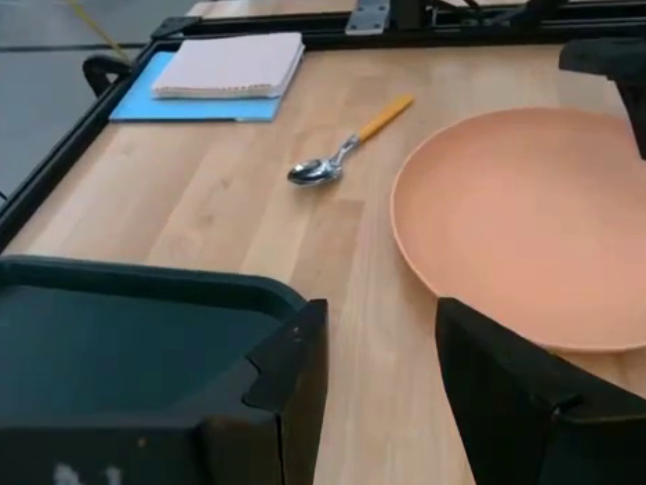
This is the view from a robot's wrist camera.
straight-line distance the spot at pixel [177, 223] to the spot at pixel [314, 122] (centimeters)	19.1
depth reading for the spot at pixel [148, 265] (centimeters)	38.8
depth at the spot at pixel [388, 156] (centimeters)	45.8
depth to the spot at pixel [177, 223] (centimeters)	44.6
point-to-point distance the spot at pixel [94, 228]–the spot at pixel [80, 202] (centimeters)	5.3
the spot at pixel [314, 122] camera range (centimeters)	51.5
